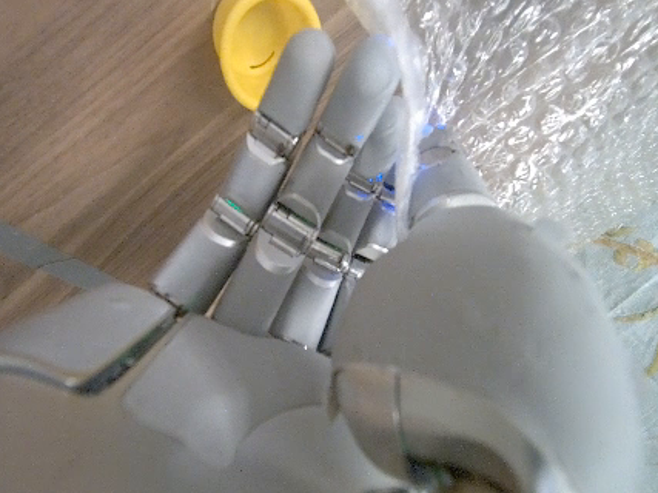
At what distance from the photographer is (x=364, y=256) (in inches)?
4.48

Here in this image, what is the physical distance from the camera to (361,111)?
0.310ft

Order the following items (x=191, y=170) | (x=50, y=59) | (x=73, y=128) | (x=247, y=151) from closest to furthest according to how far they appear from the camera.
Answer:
(x=247, y=151) → (x=50, y=59) → (x=73, y=128) → (x=191, y=170)

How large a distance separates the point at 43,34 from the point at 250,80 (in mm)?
97

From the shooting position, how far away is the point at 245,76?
200mm

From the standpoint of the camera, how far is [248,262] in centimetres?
9.5

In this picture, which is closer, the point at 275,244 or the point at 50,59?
the point at 275,244

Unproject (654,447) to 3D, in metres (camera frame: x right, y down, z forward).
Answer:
(0.314, 0.181, 0.345)

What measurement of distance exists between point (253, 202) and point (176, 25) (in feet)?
0.448

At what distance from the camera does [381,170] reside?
0.358ft

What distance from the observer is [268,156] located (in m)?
0.096

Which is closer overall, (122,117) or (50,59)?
(50,59)

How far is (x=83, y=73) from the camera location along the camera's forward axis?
16.8 cm

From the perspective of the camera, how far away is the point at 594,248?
429 millimetres

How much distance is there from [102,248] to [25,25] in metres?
0.126

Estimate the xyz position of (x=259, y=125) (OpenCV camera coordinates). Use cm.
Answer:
(-1.9, -3.0, 9.4)

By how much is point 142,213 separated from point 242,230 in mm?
170

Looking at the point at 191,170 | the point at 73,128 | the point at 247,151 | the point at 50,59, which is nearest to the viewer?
the point at 247,151

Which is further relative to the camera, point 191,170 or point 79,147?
point 191,170

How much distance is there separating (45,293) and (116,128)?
0.417 ft

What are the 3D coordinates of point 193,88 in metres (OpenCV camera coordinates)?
(-0.080, -0.085, 0.199)

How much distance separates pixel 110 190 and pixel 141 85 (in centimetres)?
6.5

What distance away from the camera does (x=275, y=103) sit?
0.304 ft
